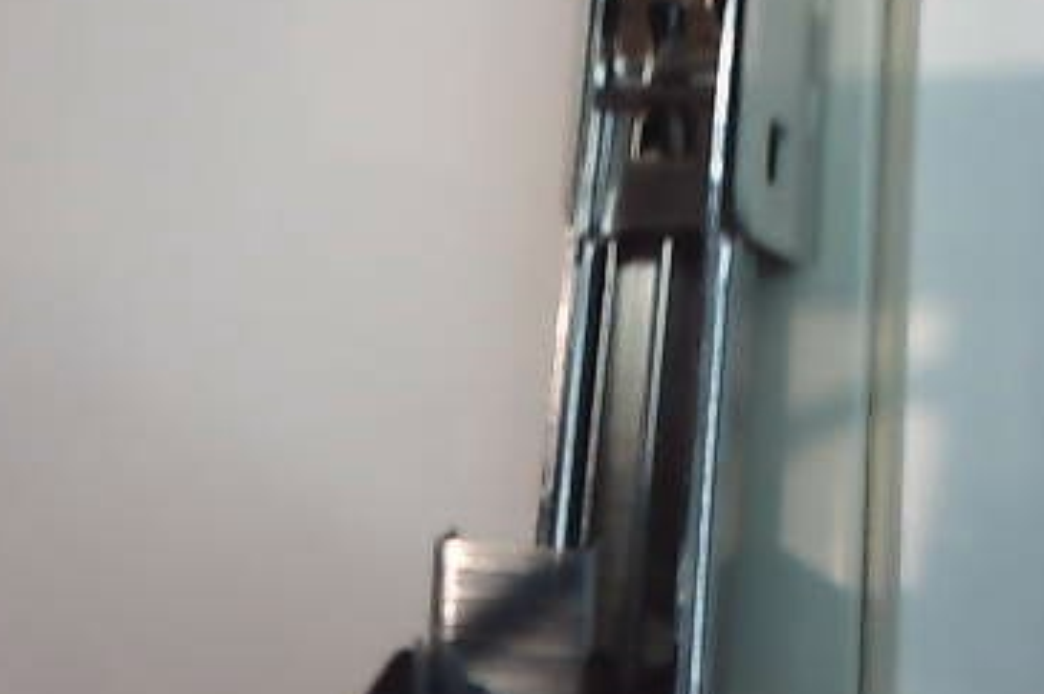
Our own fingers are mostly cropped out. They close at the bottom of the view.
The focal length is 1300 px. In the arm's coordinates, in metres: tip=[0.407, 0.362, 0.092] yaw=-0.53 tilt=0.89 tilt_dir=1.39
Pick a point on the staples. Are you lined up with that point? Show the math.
Staples: at (511, 600)
Going straight down, the gripper lands at: (499, 689)
Offset right in the picture ≈ 0.002 m
Offset up in the picture ≈ 0.007 m
Picture right, in the arm's axes = (cos(yaw), sin(yaw)) = (cos(-0.53), sin(-0.53)) = (0.863, -0.506)
Picture up, in the arm's axes = (-sin(yaw), cos(yaw)) = (0.506, 0.863)
Move = offset right · picture right + offset up · picture up = 0.002 · (0.863, -0.506) + 0.007 · (0.506, 0.863) = (0.005, 0.005) m
Goal = tip + move = (0.407, 0.362) + (0.005, 0.005) = (0.412, 0.367) m
Distance to move = √(0.005² + 0.005²) = 0.007 m
Lined up (within 0.02 m)? 0.007 < 0.02, so yes
